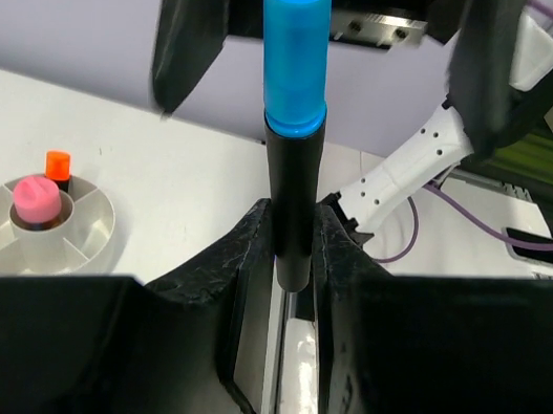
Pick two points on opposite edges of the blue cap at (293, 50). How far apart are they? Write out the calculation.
Physical size ≈ 1.5 cm
Opposite edges: (264, 50), (326, 50)
Size in the image = 326 - 264 = 62 px
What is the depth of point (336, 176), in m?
0.818
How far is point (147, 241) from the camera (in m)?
0.601
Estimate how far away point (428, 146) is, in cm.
50.2
